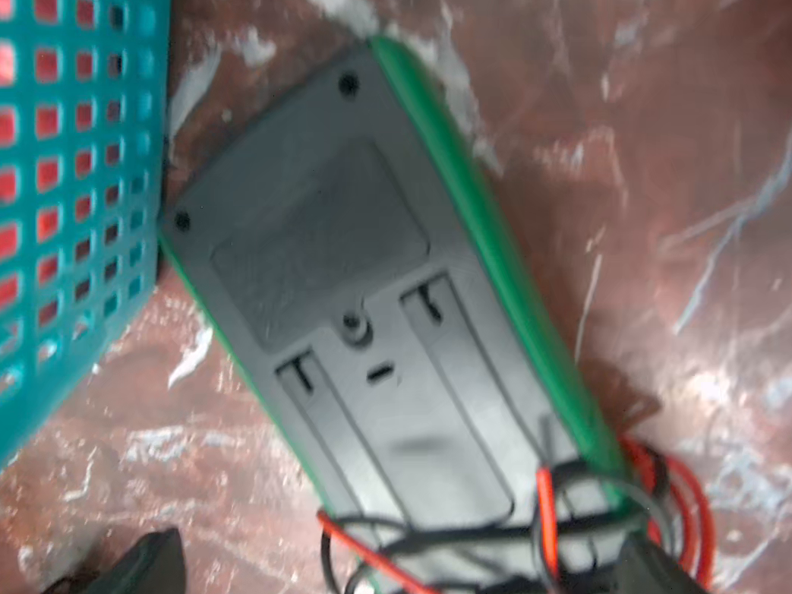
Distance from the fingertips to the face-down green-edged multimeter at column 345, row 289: 6.0 centimeters.
